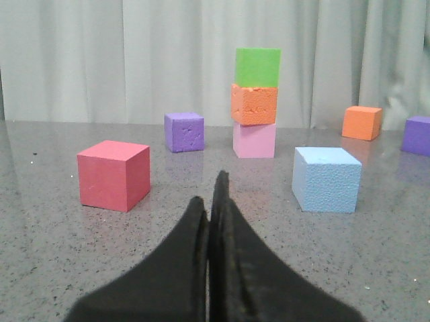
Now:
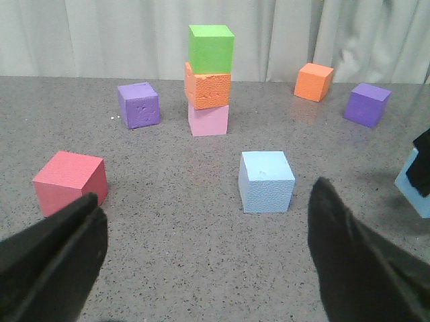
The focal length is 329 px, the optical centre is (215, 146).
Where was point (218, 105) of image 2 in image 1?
[265, 122]
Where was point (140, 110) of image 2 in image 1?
[186, 132]
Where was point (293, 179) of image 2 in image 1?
[359, 165]
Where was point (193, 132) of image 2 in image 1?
[239, 155]
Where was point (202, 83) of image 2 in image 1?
[249, 95]
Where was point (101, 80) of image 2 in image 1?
[148, 125]
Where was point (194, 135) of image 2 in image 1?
[240, 157]
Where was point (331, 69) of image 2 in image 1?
[379, 109]
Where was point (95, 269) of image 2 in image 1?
on the gripper
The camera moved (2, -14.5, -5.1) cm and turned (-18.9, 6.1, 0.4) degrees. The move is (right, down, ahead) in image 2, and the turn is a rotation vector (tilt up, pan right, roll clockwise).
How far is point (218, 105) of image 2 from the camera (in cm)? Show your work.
Same point in image 1: (265, 122)
Lens distortion: small
Corrected for the turn = (265, 122) rotated by (18.9, -6.1, -0.4) degrees = (231, 6)
Disparity in y = 6 - 105 = -99 px
Pixels from centre = 6 - 146 = -140 px
Depth = (focal length * move down - pixels from centre * move ahead) / disparity = (329 * (-14.5) - (-140) * (-5.1)) / (-99) = (-4770.5 - 714) / (-99) = -5484.5 / (-99) = 55.4 cm
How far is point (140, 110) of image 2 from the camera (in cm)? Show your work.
Same point in image 1: (186, 132)
Lens distortion: small
Corrected for the turn = (186, 132) rotated by (18.9, -6.1, -0.4) degrees = (146, 17)
Disparity in y = 17 - 110 = -93 px
Pixels from centre = 17 - 146 = -129 px
Depth = (focal length * move down - pixels from centre * move ahead) / disparity = (329 * (-14.5) - (-129) * (-5.1)) / (-93) = (-4770.5 - 657.9) / (-93) = -5428.4 / (-93) = 58.4 cm
